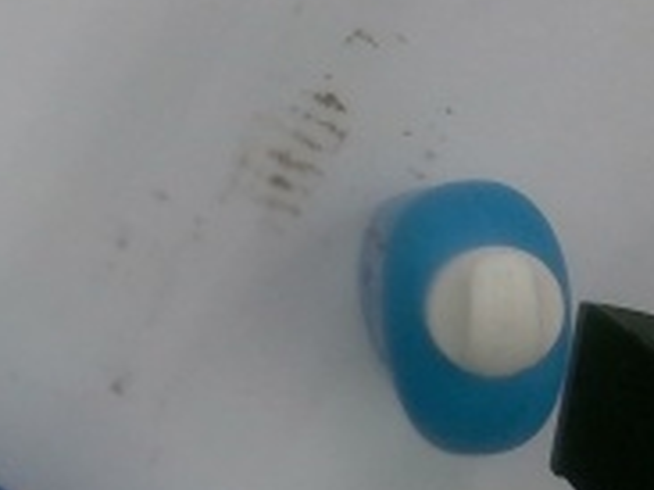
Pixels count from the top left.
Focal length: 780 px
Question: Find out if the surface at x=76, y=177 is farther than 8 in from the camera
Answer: Yes

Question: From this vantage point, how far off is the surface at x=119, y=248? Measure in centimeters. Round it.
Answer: 39 cm

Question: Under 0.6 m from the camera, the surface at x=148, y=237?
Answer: Yes

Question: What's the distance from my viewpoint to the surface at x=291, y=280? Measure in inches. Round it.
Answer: 15 in

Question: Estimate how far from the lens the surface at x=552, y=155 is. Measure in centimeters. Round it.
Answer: 39 cm

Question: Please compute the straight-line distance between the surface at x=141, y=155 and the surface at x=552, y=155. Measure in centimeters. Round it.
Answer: 20 cm

